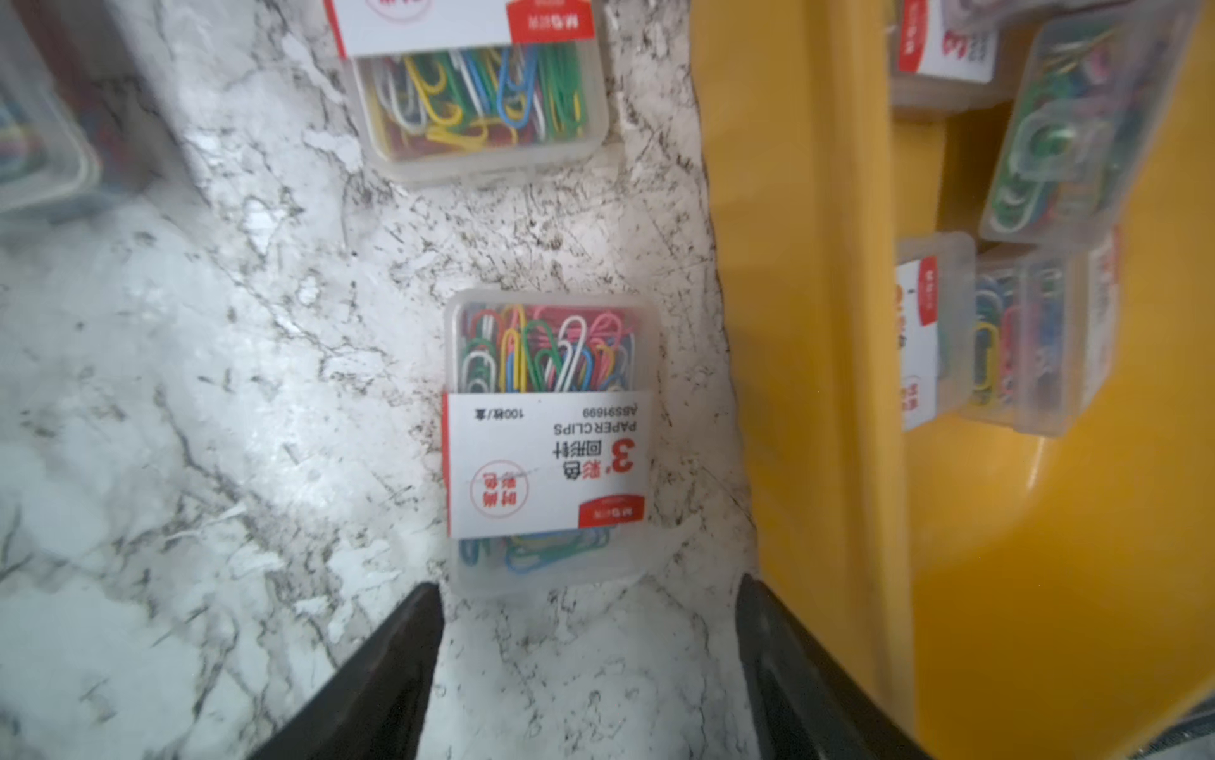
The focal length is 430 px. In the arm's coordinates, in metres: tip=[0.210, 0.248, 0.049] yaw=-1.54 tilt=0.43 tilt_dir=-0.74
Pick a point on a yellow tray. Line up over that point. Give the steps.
Yellow tray: pixel (993, 565)
Where the gripper would land: (572, 561)
Offset right in the image ≈ 0.177 m
Offset up in the image ≈ -0.034 m
Image right, in the arm's axes = (cos(yaw), sin(yaw)) = (cos(-1.54), sin(-1.54)) = (0.031, -1.000)
Image up, in the arm's axes = (-sin(yaw), cos(yaw)) = (1.000, 0.031)
Move = offset right × image right + offset up × image up = 0.177 × (0.031, -1.000) + (-0.034) × (1.000, 0.031) = (-0.029, -0.178) m
New position = tip + move = (0.210, 0.248) + (-0.029, -0.178) = (0.181, 0.070) m
Length of the move = √((-0.029)² + (-0.178)²) = 0.180 m
Lined up to begin with (within 0.02 m)? 0.180 ≥ 0.02, so no
